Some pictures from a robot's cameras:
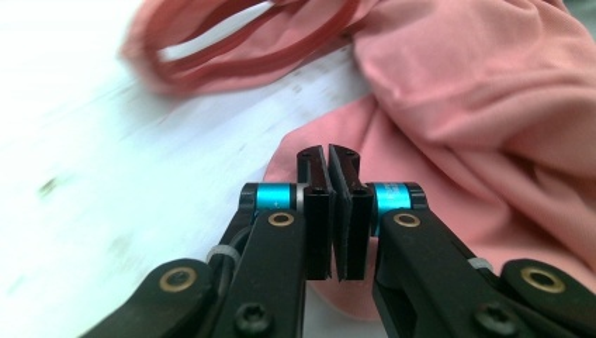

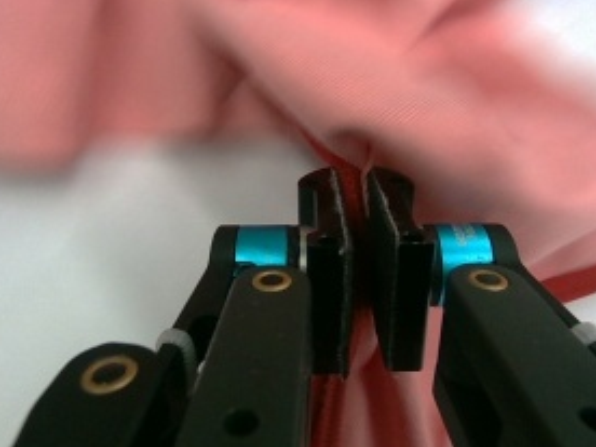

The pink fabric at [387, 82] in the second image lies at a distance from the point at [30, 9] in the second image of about 115 mm.
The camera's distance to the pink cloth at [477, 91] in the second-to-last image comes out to 124 mm.
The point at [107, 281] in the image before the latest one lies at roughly 120 mm from the camera.
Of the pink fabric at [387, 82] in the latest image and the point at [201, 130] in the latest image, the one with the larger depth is the point at [201, 130] in the latest image.
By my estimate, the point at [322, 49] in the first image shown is 189 mm from the camera.
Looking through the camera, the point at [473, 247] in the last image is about 82 mm away.
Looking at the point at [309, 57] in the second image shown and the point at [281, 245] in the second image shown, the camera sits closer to the point at [281, 245] in the second image shown.
